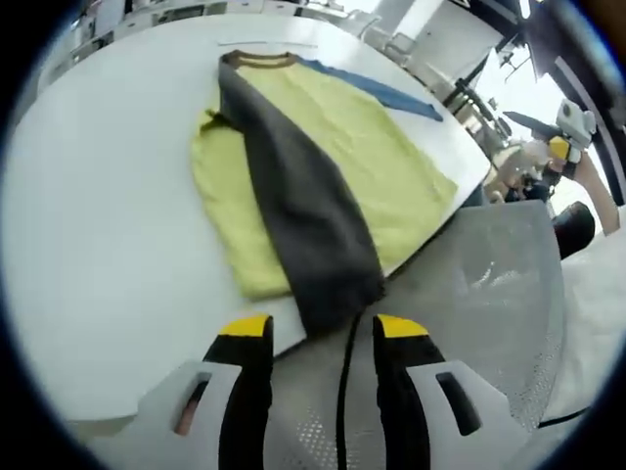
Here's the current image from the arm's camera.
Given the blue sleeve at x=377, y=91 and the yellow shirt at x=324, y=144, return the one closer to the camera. yellow shirt
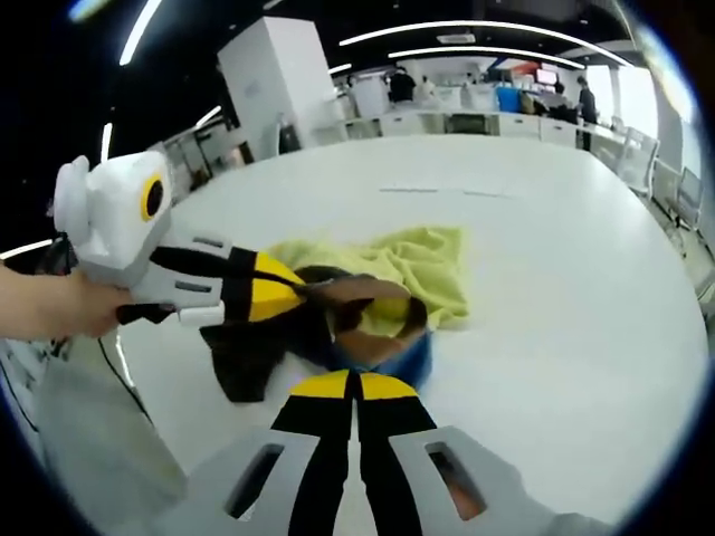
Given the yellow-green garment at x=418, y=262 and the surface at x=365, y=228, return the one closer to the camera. yellow-green garment at x=418, y=262
